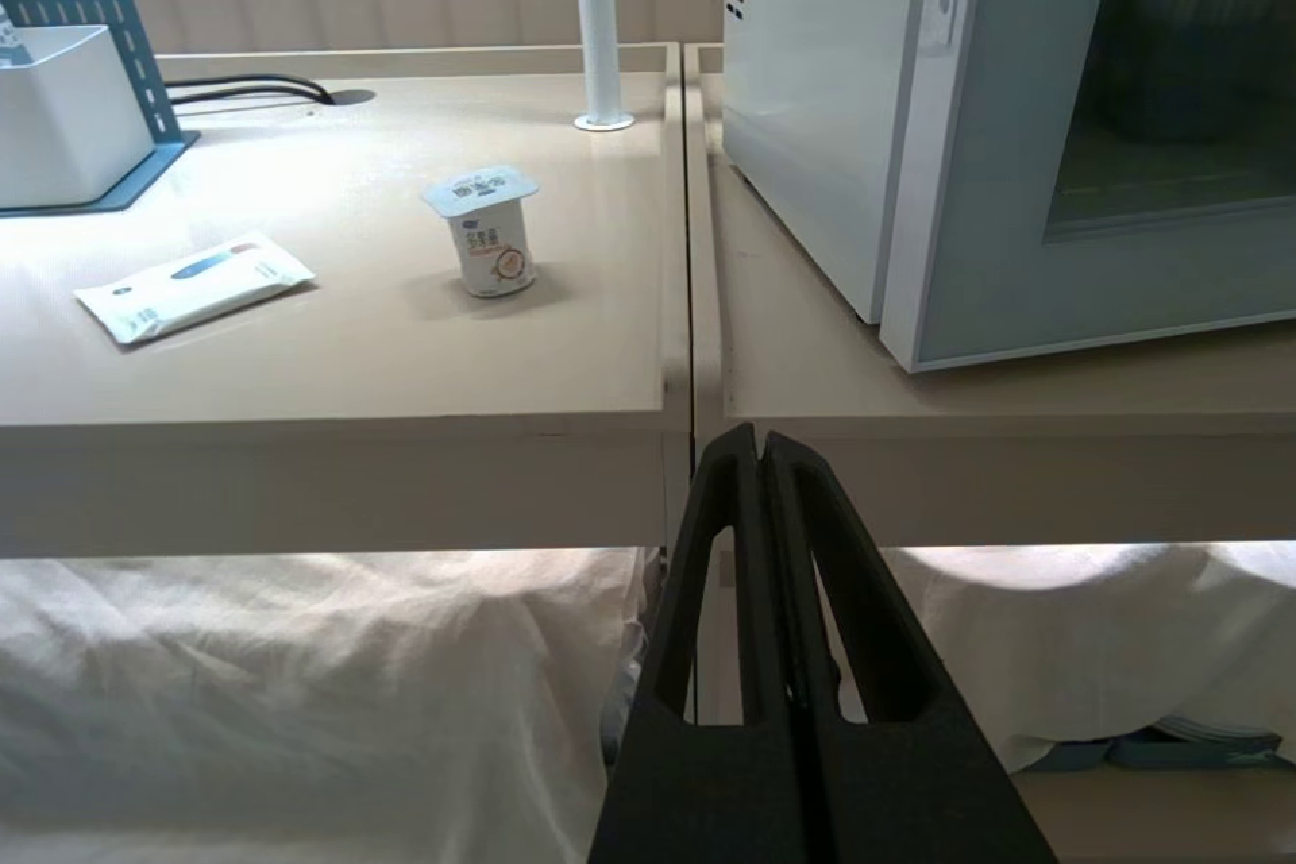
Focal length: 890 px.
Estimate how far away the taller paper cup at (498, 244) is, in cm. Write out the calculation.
True size ≈ 7.7 cm
Endpoints: (472, 171), (515, 291)
Size in the image = √((515 - 472)² + (291 - 171)²) = 127 px
Distance from the camera = focal length · true size / size in the image = 890 · 7.7 / 127 = 54.0 cm
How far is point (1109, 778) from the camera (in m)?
0.839
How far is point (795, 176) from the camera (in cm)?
57.2
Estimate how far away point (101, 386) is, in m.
0.485
